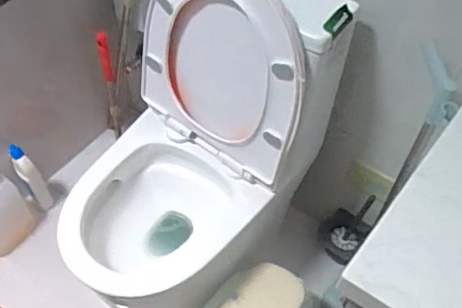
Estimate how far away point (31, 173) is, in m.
1.429
